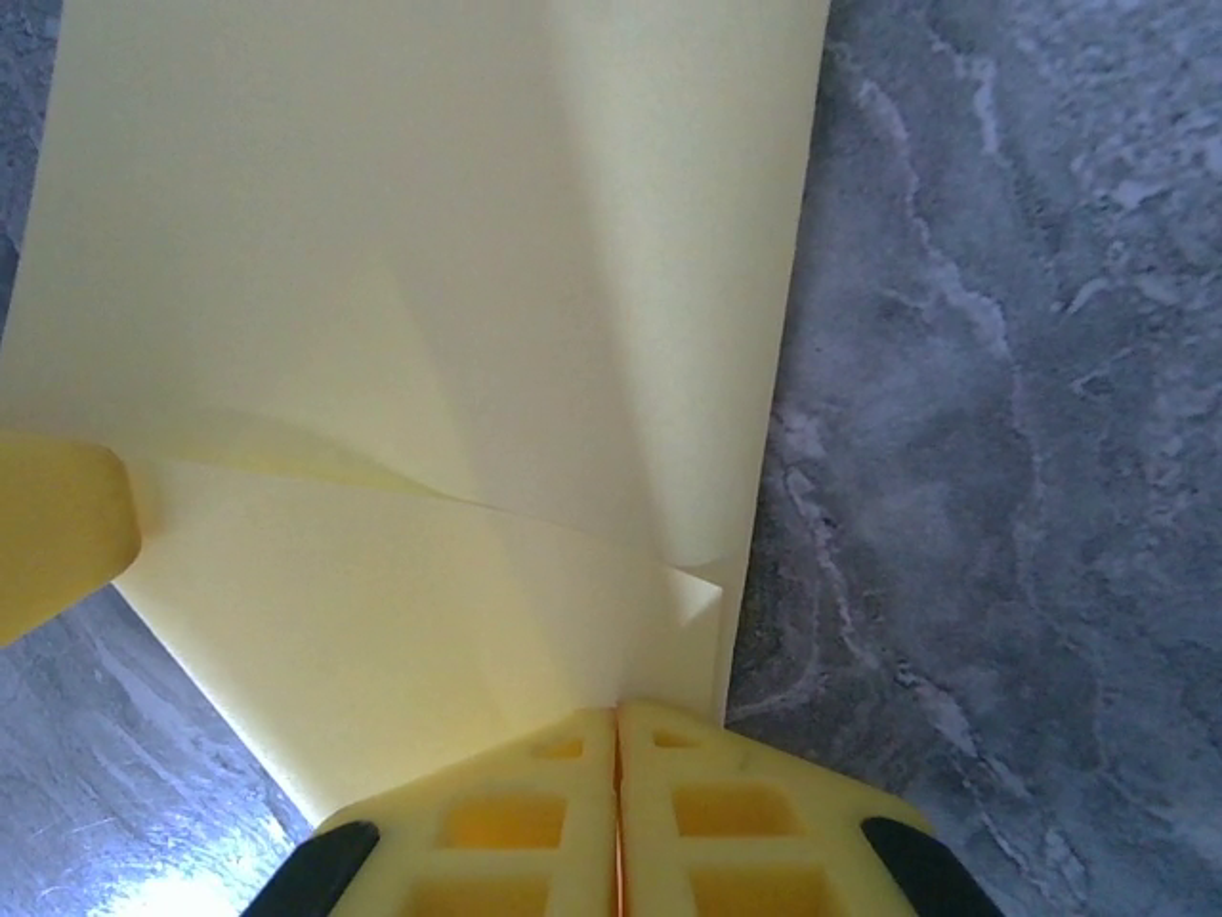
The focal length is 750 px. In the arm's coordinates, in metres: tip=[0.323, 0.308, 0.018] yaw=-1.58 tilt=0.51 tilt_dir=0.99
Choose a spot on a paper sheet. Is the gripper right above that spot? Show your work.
Paper sheet: pixel (455, 249)
Spot straight below the gripper: (621, 741)
Gap right in the image ≈ -0.019 m
Gap up in the image ≈ 0.061 m
Image right, in the arm's axes = (cos(yaw), sin(yaw)) = (cos(-1.58), sin(-1.58)) = (-0.009, -1.000)
Image up, in the arm's axes = (-sin(yaw), cos(yaw)) = (1.000, -0.009)
Move = gap right · image right + gap up · image up = -0.019 · (-0.009, -1.000) + 0.061 · (1.000, -0.009) = (0.061, 0.018) m
Goal = tip + move = (0.323, 0.308) + (0.061, 0.018) = (0.384, 0.326) m
Distance to move = √(0.061² + 0.018²) = 0.064 m
Lined up (within 0.02 m)? 0.064 ≥ 0.02, so no
